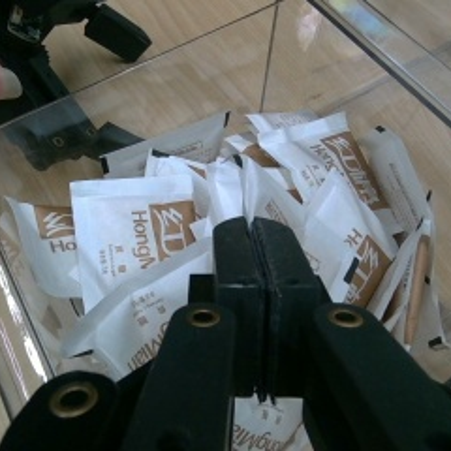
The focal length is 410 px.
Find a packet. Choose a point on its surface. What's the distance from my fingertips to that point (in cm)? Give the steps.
Where the fingertips would meet: at (245, 249), depth ≈ 11.2 cm
Packet: at (132, 211), depth ≈ 16.3 cm
Ahead = object depth − fingertip depth = 16.3 − 11.2 = 5.1 cm
Right of the fingertips ≈ -4.1 cm
Down from the fingertips ≈ -1.2 cm
Distance = √(ahead² + right² + down²) = √(5.1² + (-4.1)² + (-1.2)²) = 6.7 cm
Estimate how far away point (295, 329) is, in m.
0.080
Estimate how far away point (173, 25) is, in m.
0.319
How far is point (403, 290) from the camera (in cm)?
14.9
